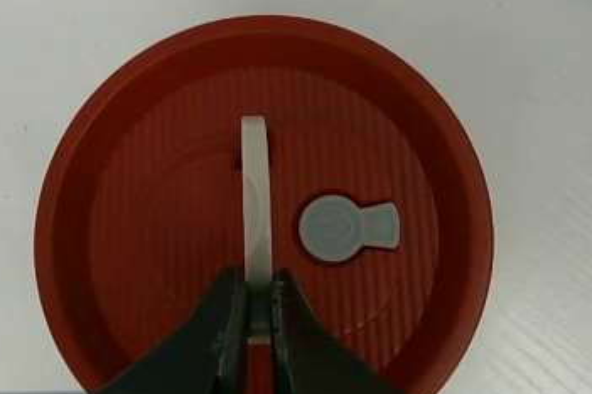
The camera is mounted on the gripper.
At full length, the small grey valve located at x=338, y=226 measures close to 24 millimeters.
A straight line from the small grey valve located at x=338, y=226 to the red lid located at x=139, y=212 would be 52 millimeters long.
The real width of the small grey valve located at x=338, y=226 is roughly 14 millimeters.
